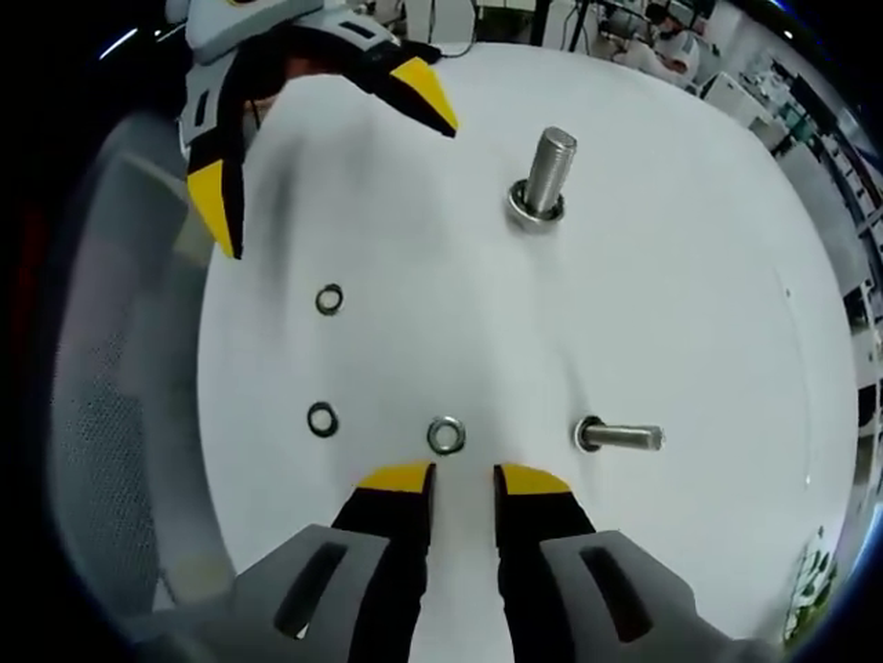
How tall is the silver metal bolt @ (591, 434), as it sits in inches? about 2.4 inches
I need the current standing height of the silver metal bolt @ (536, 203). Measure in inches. about 2.6 inches
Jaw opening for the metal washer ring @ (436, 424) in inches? about 0.7 inches
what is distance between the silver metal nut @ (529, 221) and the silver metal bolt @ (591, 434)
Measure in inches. about 4.7 inches
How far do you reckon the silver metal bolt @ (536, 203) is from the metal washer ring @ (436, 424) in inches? about 5.1 inches
